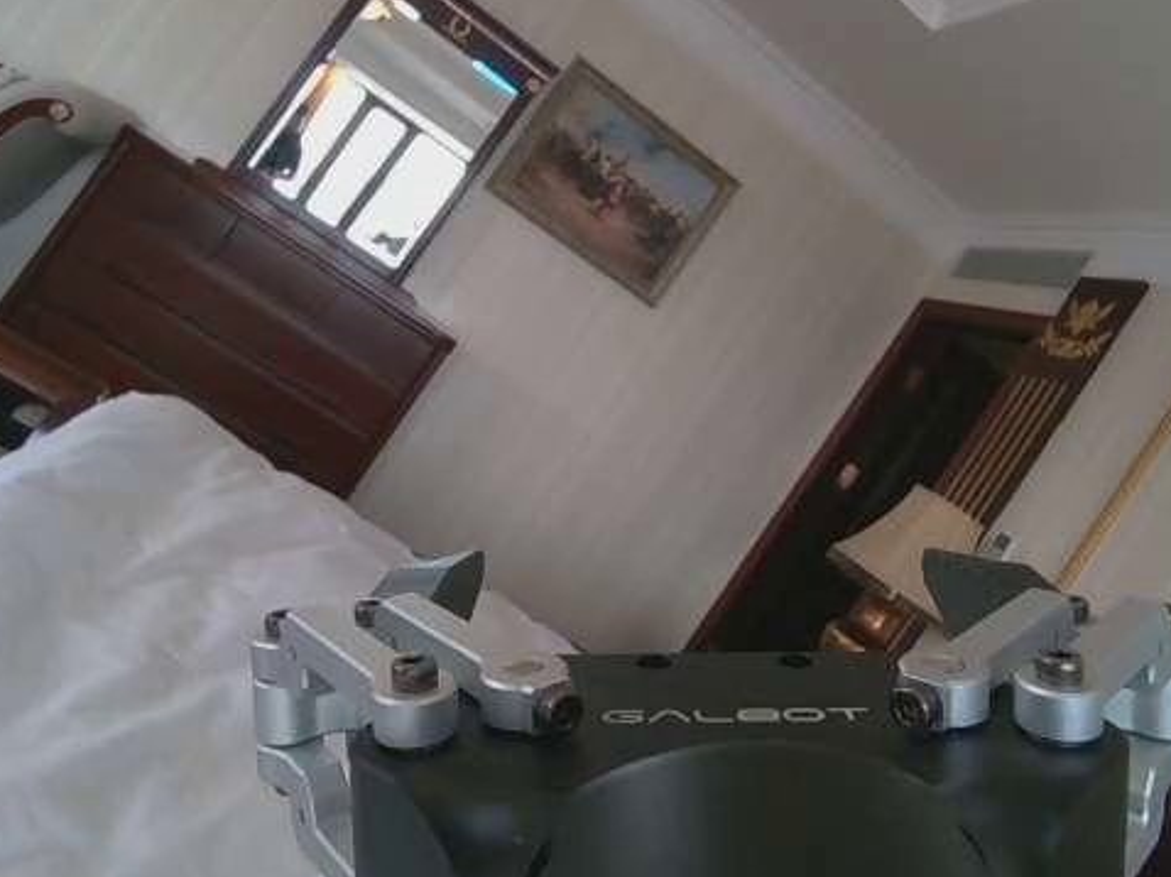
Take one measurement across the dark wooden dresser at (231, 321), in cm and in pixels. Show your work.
True size ≈ 111.6 cm
Edges: (67, 214), (393, 428)
Size in the image = sqrt((393 - 67)^2 + (428 - 214)^2) = 390 px
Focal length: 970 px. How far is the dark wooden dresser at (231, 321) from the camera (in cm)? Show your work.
Distance = focal length * true size / size in the image = 970 * 111.6 / 390 = 277.6 cm
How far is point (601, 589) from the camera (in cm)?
383.0
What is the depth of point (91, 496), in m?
1.057
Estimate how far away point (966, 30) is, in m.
2.795
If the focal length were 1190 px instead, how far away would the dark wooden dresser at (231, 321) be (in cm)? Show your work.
Distance = focal length * true size / size in the image = 1190 * 111.6 / 390 = 340.5 cm
